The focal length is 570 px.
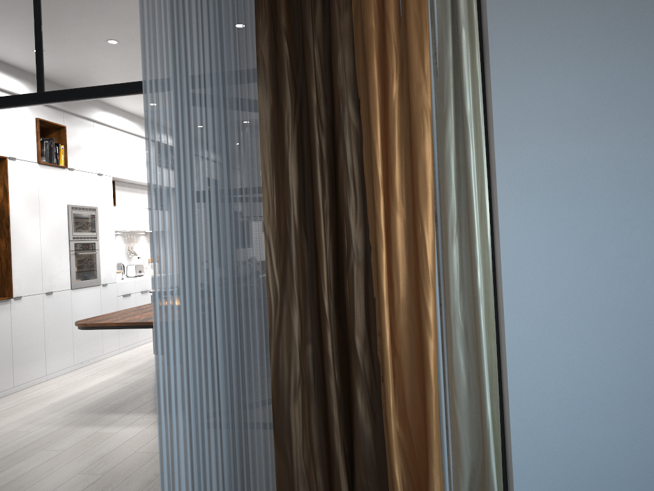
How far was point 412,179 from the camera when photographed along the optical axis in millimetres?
2072

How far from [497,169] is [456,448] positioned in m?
1.03

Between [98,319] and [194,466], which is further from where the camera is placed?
[98,319]

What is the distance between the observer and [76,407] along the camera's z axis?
199 inches

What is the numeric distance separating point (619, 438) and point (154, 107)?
85.2 inches

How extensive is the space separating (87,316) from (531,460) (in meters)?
6.15

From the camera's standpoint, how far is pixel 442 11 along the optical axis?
2080mm

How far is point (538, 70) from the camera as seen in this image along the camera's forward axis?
81.8 inches

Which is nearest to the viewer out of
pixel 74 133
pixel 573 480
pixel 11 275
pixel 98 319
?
pixel 573 480

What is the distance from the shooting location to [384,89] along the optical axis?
211cm

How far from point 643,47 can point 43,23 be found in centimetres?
260

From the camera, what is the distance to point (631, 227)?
202 centimetres

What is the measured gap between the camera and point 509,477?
221cm

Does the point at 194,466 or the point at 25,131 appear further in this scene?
the point at 25,131

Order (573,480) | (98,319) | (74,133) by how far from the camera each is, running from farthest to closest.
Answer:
(74,133) > (98,319) > (573,480)

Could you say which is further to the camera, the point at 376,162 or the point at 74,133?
the point at 74,133

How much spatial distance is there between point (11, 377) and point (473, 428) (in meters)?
5.26

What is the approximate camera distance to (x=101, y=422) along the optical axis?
4.59 m

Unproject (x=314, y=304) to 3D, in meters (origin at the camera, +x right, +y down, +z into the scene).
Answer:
(-0.05, 0.27, 2.10)

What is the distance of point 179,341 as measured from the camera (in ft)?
7.51

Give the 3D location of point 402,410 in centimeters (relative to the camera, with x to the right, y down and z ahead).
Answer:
(27, 65, 207)

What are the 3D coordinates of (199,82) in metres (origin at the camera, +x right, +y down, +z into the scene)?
(-0.52, -0.60, 2.29)

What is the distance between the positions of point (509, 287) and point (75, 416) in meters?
4.12
